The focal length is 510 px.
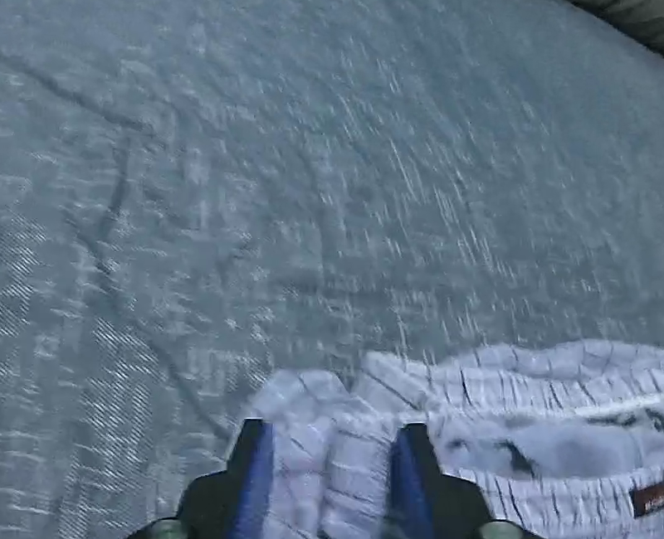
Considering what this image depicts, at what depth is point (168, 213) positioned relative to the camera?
0.221 m

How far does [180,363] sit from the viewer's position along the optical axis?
0.595 feet

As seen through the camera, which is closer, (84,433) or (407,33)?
(84,433)

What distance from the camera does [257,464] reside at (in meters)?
0.104

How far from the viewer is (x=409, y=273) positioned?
0.806 ft

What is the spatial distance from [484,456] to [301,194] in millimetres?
151

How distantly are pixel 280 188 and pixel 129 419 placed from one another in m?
0.135

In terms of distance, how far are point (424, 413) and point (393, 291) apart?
75 mm

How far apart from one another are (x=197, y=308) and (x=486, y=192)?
7.70 inches

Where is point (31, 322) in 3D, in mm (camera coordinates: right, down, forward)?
(-111, 18, 168)

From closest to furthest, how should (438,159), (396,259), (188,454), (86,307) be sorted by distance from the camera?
(188,454) < (86,307) < (396,259) < (438,159)

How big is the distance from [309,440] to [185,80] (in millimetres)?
228

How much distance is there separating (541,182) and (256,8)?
0.260 metres

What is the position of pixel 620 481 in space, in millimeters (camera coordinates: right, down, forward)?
(109, 78, 161)

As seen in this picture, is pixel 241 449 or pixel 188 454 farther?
pixel 188 454

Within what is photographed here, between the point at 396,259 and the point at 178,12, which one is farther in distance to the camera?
the point at 178,12

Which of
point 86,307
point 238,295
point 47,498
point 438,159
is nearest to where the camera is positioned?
point 47,498

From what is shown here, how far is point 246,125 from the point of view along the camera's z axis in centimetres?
27.5

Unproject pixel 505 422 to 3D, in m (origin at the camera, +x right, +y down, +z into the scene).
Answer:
(0.064, 0.056, 0.179)

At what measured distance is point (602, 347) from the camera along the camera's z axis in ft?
0.788

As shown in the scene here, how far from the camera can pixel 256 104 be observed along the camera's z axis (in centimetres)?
29.0

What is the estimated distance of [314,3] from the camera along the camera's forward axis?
16.92 inches

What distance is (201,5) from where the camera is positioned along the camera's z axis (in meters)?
0.361
